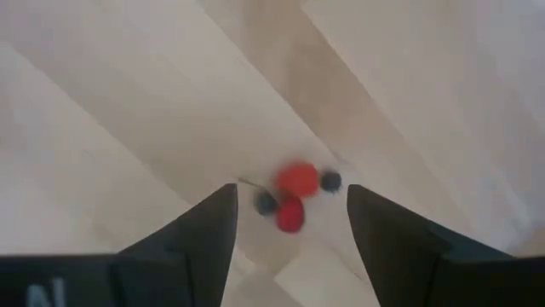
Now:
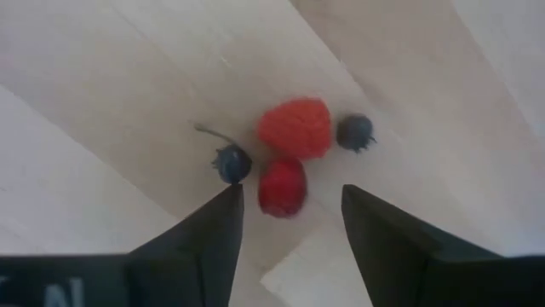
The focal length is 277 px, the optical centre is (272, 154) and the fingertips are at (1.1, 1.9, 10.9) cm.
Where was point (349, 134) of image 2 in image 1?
[328, 183]
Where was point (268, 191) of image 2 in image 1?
[282, 218]
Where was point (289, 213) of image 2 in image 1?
[296, 230]
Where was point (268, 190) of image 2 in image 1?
[282, 218]
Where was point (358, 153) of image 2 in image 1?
[334, 195]
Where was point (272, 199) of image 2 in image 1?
[284, 224]
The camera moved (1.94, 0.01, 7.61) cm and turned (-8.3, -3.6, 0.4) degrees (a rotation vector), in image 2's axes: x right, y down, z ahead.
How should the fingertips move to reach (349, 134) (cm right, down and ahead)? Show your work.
Match in image 1: (328, 183)
Lens distortion: small
Corrected for the turn = (328, 183) rotated by (8.3, 3.6, -0.4) degrees = (346, 142)
Disparity in y = 142 − 134 = 8 px, too small to triangulate
Estimated depth ≈ 10.8 cm
Right of the camera = (x − centre x) × depth / focal length = (349 − 272) × 10.8 / 277 = 3.0 cm
Down from the camera = (y − centre y) × depth / focal length = (134 − 154) × 10.8 / 277 = -0.8 cm
From the fingertips = (right, down, depth) − fingertips = (3.0, -0.8, 10.8) − (1.1, 1.9, 10.9) = (1.9, -2.7, -0.1) cm
Between the fingers? no
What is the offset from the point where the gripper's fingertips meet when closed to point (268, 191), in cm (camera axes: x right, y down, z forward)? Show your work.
Match in image 1: (282, 218)
Lens distortion: small
Corrected for the turn = (282, 218) rotated by (8.3, 3.6, -0.4) degrees = (299, 177)
Disparity in x = 299 − 268 = 31 px
Pixels from centre = 299 − 272 = 27 px
Depth = (focal length × move right − pixels from centre × move ahead) / disparity = (277 × 1.94 − 27 × 7.61) / 31 = (537.38 − 205.47) / 31 = 331.91 / 31 = 10.7 cm
Right of the camera = (x − centre x) × depth / focal length = (268 − 272) × 10.7 / 277 = -0.2 cm
Down from the camera = (y − centre y) × depth / focal length = (191 − 154) × 10.7 / 277 = 1.4 cm
From the fingertips = (right, down, depth) − fingertips = (-0.2, 1.4, 10.7) − (1.1, 1.9, 10.9) = (-1.3, -0.5, -0.2) cm
Between the fingers? yes
